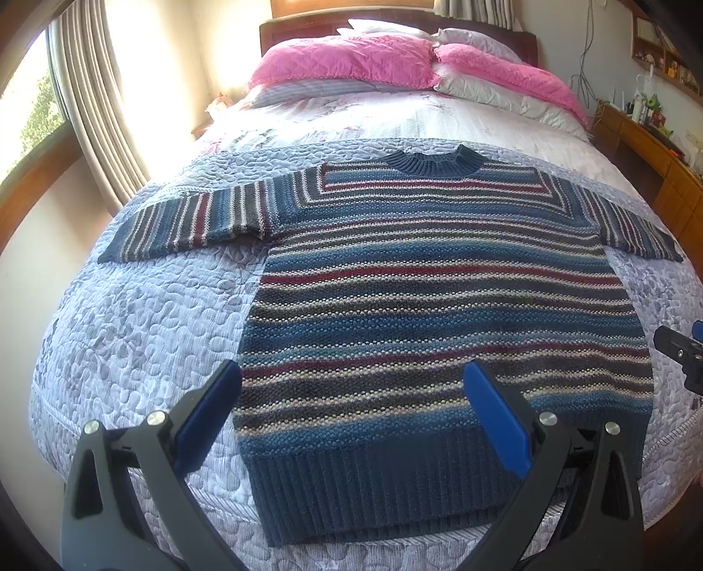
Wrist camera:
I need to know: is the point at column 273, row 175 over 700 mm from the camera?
No

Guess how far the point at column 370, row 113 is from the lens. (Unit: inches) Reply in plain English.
Relative to the camera, the point at column 370, row 113 sits at a depth of 23.6 in.

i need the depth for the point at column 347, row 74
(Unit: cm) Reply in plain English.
The camera sees the point at column 347, row 74 at a depth of 71.1 cm.

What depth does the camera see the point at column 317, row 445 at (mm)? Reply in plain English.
The distance between the lens and the point at column 317, row 445 is 189 mm.

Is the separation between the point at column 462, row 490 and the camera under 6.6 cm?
No

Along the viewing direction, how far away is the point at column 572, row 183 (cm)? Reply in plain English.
The distance between the lens and the point at column 572, row 183 is 39.3 cm.

